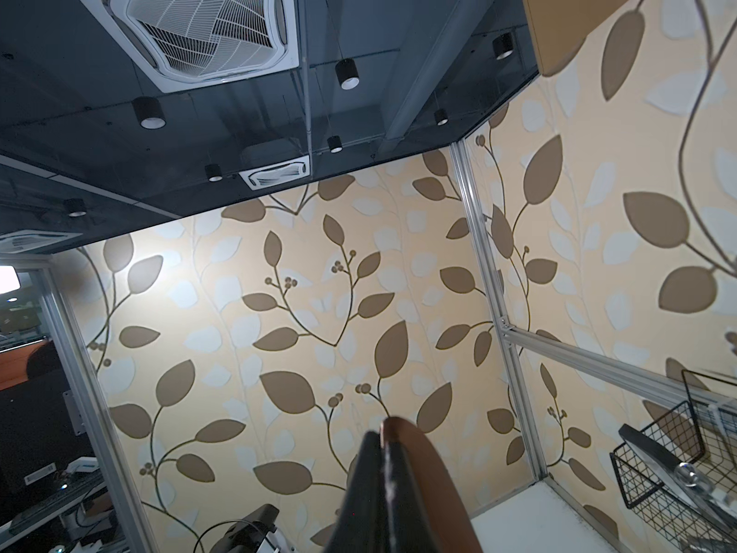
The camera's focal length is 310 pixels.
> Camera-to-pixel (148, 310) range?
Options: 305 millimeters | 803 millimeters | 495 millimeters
803 millimeters
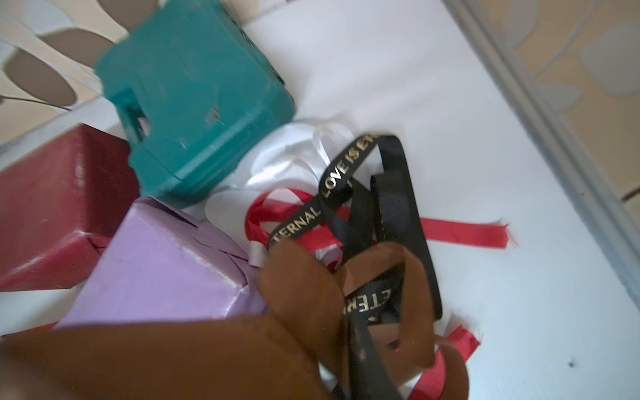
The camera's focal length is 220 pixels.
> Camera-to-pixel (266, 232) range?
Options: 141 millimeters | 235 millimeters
235 millimeters
